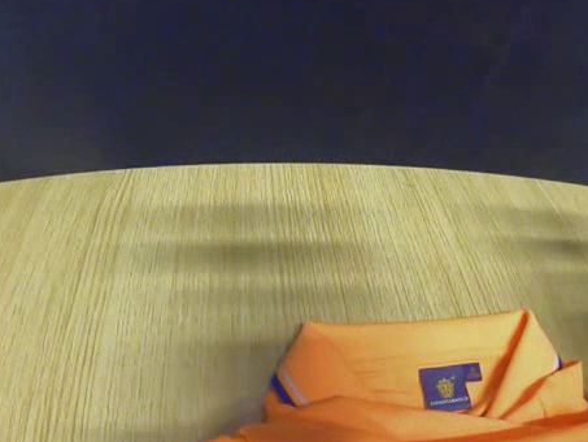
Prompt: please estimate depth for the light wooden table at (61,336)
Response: 24.1cm

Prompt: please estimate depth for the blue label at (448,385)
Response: 21.8cm

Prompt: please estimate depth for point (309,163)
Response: 38.7cm

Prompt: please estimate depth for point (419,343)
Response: 23.7cm

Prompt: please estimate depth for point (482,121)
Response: 34.2cm

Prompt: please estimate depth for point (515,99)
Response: 31.6cm

